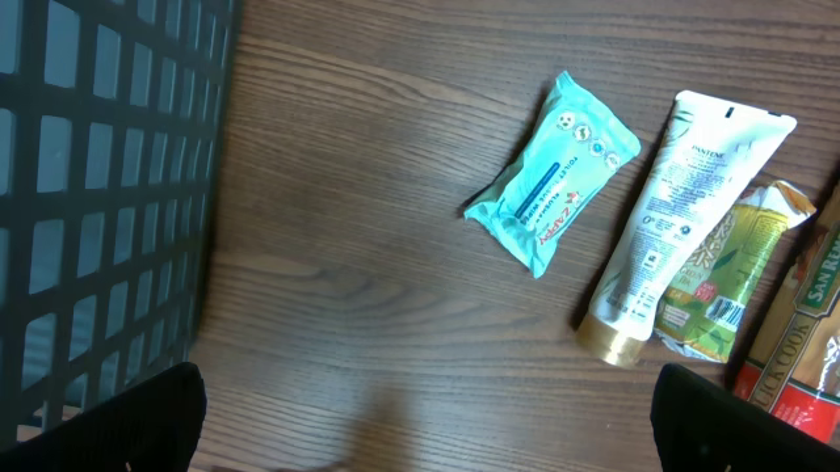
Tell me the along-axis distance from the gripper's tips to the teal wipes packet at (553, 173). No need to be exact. 0.22 m.
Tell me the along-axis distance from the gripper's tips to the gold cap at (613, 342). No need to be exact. 0.17 m.
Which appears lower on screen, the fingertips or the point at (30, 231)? The fingertips are lower in the image.
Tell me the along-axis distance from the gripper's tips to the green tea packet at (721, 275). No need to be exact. 0.19 m.
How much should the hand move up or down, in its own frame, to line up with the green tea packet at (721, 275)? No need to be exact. The TCP, moving up or down in the end effector's frame to center on the green tea packet at (721, 275), needs to go 0.09 m down.
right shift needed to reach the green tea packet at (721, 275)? Yes.
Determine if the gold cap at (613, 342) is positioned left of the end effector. No.
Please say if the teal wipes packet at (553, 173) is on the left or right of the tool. Right for the teal wipes packet at (553, 173).
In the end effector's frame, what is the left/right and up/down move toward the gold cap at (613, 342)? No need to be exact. In the gripper's frame, pointing the fingers straight at the gold cap at (613, 342) calls for a shift of 0.14 m right and 0.13 m down.
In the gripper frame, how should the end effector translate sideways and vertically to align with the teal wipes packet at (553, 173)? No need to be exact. The gripper should go 0.09 m right and 0.02 m down.
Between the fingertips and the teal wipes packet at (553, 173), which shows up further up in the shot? The teal wipes packet at (553, 173) is further up in the shot.
